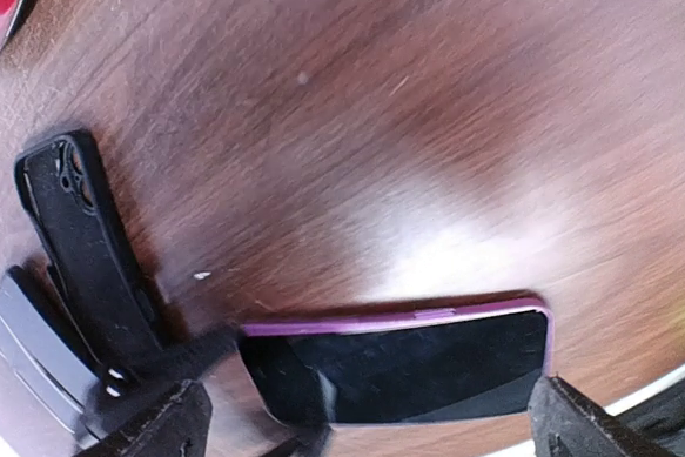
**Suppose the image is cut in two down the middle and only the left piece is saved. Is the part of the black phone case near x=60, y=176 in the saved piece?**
yes

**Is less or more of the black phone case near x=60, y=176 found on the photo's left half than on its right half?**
more

